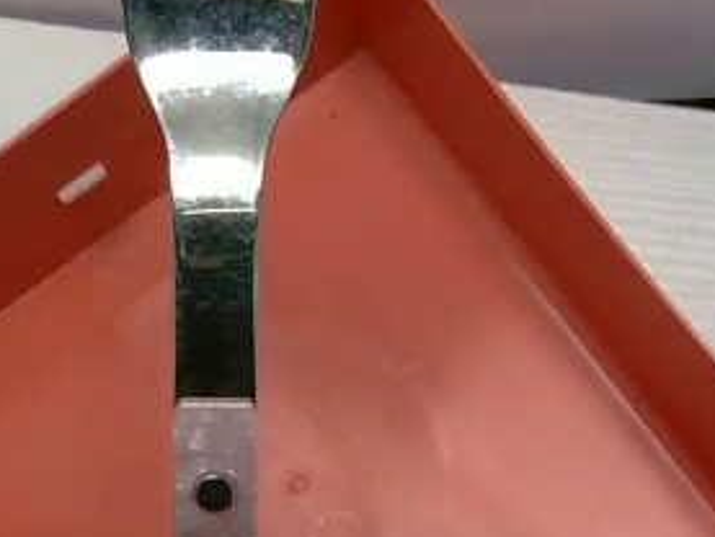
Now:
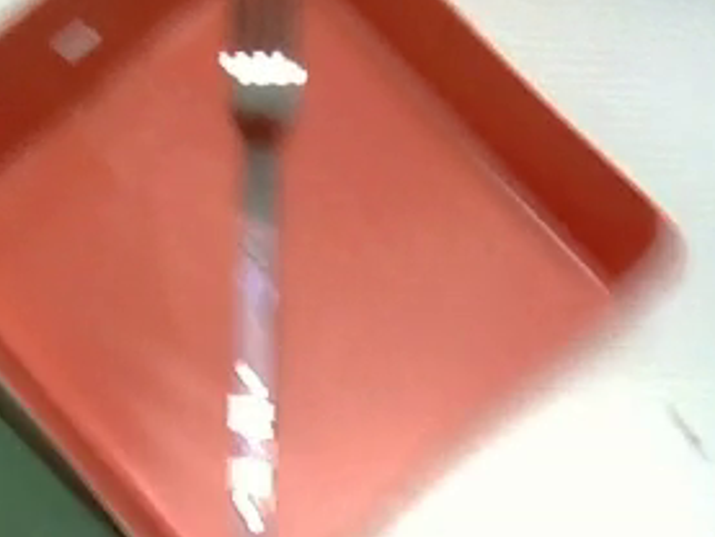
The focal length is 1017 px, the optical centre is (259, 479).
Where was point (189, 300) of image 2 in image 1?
hidden
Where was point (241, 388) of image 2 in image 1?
out of view
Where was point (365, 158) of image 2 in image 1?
[439, 350]
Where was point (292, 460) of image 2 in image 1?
out of view
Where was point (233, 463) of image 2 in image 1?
out of view
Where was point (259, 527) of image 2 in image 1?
out of view
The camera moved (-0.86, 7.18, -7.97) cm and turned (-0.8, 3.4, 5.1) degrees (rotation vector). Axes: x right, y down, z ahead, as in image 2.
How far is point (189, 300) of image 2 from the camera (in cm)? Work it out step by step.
In image 1: hidden, so can't triangulate
Depth by eye ~ 36.4 cm
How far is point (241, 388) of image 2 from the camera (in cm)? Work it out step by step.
In image 1: out of view, so can't triangulate
Depth by eye ~ 35.8 cm
